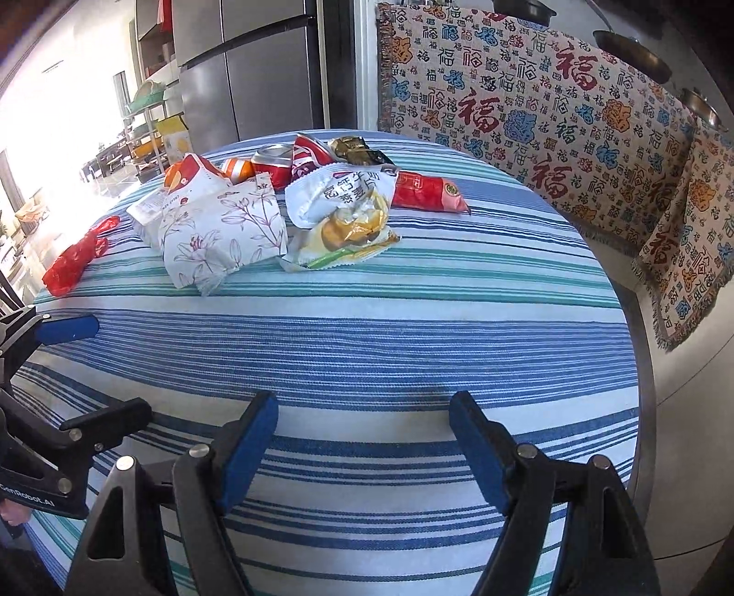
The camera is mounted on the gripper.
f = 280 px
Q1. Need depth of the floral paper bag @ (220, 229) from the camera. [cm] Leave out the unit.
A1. 14.7

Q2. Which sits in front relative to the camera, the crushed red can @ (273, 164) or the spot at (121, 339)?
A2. spot at (121, 339)

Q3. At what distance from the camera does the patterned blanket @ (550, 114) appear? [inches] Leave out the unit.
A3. 18.1

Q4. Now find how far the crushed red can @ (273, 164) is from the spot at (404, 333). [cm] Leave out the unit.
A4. 20.2

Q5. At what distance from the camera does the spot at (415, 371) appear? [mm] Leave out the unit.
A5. 134

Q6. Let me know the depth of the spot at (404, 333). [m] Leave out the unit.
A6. 0.148

